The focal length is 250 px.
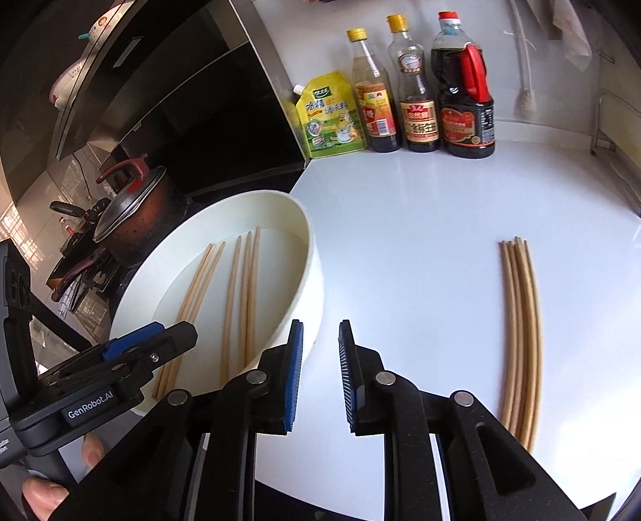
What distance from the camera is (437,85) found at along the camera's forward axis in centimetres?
32.2

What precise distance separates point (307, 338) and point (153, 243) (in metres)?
0.32

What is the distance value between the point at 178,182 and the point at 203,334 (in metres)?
0.60

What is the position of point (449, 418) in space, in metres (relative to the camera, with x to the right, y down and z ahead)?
(0.040, 0.048, 0.059)

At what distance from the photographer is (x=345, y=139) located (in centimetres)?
47.6

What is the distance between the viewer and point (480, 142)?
0.33 meters

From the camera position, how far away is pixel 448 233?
0.27m

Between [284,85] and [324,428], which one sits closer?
[324,428]

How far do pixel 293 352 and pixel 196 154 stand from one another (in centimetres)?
64.3

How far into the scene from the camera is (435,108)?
351 mm

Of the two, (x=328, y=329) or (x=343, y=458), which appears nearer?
(x=343, y=458)

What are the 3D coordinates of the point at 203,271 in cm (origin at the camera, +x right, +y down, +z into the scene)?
(-16.5, 1.5, 33.2)

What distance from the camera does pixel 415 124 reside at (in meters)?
0.37

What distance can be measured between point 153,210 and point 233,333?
0.855 ft

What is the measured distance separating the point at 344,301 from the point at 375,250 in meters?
0.07

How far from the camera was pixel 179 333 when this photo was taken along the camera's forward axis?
0.459 feet

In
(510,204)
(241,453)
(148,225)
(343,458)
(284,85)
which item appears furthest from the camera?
(284,85)

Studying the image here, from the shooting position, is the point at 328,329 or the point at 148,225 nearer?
the point at 328,329

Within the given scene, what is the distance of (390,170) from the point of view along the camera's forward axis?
1.314ft

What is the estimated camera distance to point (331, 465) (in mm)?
153

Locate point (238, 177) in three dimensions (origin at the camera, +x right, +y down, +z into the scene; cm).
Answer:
(-20.3, -20.9, 58.9)

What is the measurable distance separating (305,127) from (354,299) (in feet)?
1.33

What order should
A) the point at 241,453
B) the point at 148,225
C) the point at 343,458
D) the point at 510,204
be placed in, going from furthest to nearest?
the point at 148,225 → the point at 510,204 → the point at 343,458 → the point at 241,453
